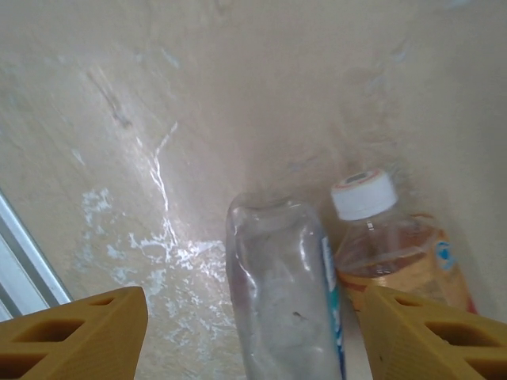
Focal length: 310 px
<question>If a vertical line swept across the image from right to left, which would it hit last: the bottle seen at [280, 268] or the white cap seen at [367, 193]?</question>
<answer>The bottle</answer>
<question>Rotating the picture 90 degrees counterclockwise, which would sit farther right, the white cap seen at [367, 193] or the bottle seen at [280, 268]?</question>
<answer>The bottle</answer>
<question>Which side of the white cap seen at [367, 193] needs a block so the bottle seen at [280, 268] can't slide sideways into it, left or right, from the camera's view?</question>
<answer>Left</answer>
